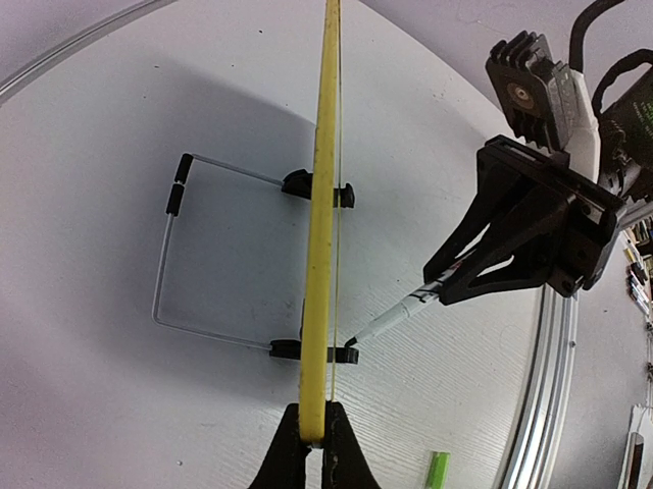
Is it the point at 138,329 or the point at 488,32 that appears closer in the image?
the point at 138,329

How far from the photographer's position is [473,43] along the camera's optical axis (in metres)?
0.583

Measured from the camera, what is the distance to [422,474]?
10.75 inches

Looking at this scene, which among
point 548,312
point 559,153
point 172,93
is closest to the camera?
point 559,153

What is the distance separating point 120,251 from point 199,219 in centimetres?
7.5

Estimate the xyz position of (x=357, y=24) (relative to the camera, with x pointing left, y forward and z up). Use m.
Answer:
(-0.072, 0.543, 0.385)

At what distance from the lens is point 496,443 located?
317mm

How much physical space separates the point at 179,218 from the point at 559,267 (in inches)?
11.45

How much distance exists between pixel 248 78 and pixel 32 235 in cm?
29.4

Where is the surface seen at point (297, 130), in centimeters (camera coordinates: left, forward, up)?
(2.3, 37.9, 12.1)

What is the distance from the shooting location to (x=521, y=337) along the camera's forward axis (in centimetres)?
39.5

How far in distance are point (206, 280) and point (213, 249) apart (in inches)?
1.14

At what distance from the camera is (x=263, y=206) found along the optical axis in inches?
12.76

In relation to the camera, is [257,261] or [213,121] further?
[213,121]

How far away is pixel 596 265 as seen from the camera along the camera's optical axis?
15.1 cm

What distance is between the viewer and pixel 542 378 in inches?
14.64

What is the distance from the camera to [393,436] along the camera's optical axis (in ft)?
0.919

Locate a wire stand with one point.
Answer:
(179,199)
